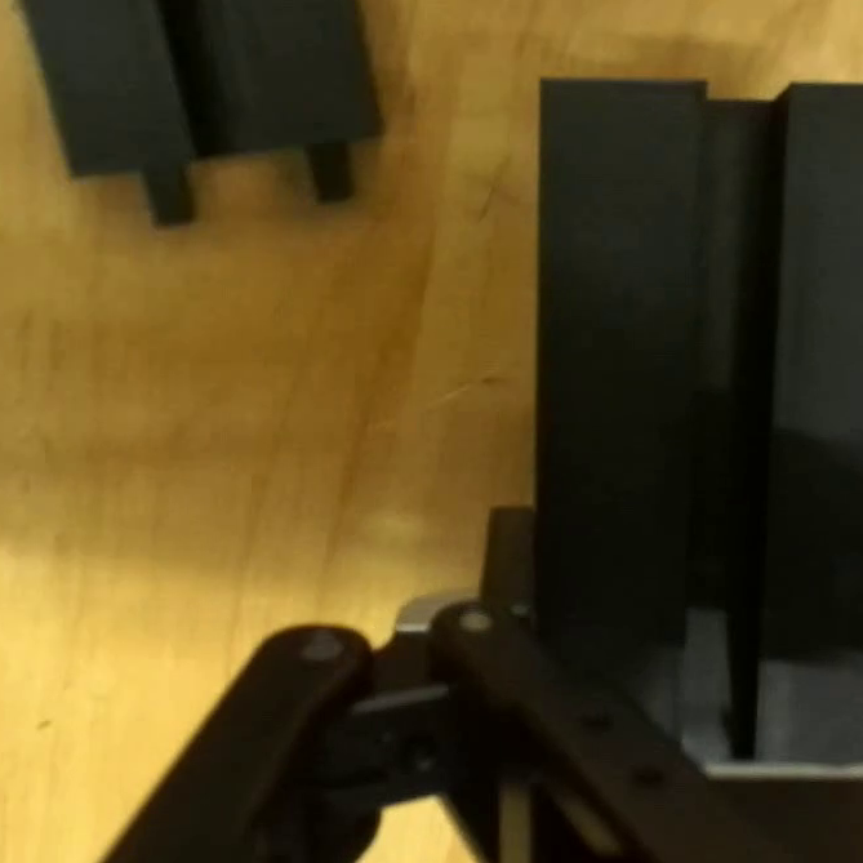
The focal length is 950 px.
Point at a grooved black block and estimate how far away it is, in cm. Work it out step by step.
Pixel: (205, 56)
Opposite edges: (48, 90), (373, 90)
Size in pixels = 373 - 48 = 325 px
Real size ~ 6.5 cm
Depth = focal length * real size / size in pixels = 950 * 6.5 / 325 = 19.0 cm
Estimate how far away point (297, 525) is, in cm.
23.3
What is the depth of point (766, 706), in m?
0.15
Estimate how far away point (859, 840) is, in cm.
8.7
